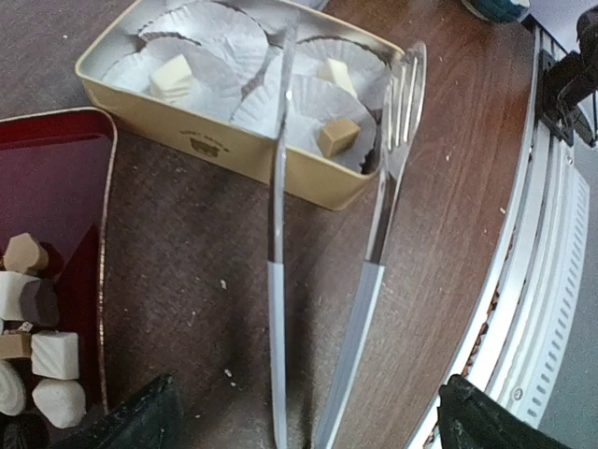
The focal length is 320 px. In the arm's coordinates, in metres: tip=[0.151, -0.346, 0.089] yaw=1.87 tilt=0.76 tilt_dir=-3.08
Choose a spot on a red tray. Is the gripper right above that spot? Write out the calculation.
Red tray: pixel (57, 154)
Where the gripper would land: (283, 372)
Gap right in the image ≈ -0.160 m
Gap up in the image ≈ 0.122 m
Image right, in the arm's axes = (cos(yaw), sin(yaw)) = (cos(1.87), sin(1.87)) = (-0.295, 0.956)
Image up, in the arm's axes = (-sin(yaw), cos(yaw)) = (-0.956, -0.295)
Move = gap right * image right + gap up * image up = -0.160 * (-0.295, 0.956) + 0.122 * (-0.956, -0.295) = (-0.069, -0.189) m
New position = tip + move = (0.151, -0.346) + (-0.069, -0.189) = (0.082, -0.535) m
Length of the move = sqrt((-0.069)^2 + (-0.189)^2) = 0.201 m
Lined up (within 0.02 m)? 0.201 >= 0.02, so no
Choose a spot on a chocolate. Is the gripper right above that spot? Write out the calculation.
Chocolate: pixel (38, 299)
Where the gripper would land: (283, 372)
Gap right in the image ≈ -0.136 m
Gap up in the image ≈ 0.024 m
Image right, in the arm's axes = (cos(yaw), sin(yaw)) = (cos(1.87), sin(1.87)) = (-0.295, 0.956)
Image up, in the arm's axes = (-sin(yaw), cos(yaw)) = (-0.956, -0.295)
Move = gap right * image right + gap up * image up = -0.136 * (-0.295, 0.956) + 0.024 * (-0.956, -0.295) = (0.017, -0.137) m
New position = tip + move = (0.151, -0.346) + (0.017, -0.137) = (0.168, -0.483) m
Length of the move = sqrt(0.017^2 + (-0.137)^2) = 0.138 m
Lined up (within 0.02 m)? 0.138 >= 0.02, so no
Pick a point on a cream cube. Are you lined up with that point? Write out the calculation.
Cream cube: pixel (54, 350)
Where the gripper would land: (283, 372)
Gap right in the image ≈ -0.127 m
Gap up in the image ≈ -0.002 m
Image right, in the arm's axes = (cos(yaw), sin(yaw)) = (cos(1.87), sin(1.87)) = (-0.295, 0.956)
Image up, in the arm's axes = (-sin(yaw), cos(yaw)) = (-0.956, -0.295)
Move = gap right * image right + gap up * image up = -0.127 * (-0.295, 0.956) + (-0.002) * (-0.956, -0.295) = (0.039, -0.121) m
New position = tip + move = (0.151, -0.346) + (0.039, -0.121) = (0.190, -0.467) m
Length of the move = sqrt(0.039^2 + (-0.121)^2) = 0.127 m
Lined up (within 0.02 m)? 0.127 >= 0.02, so no
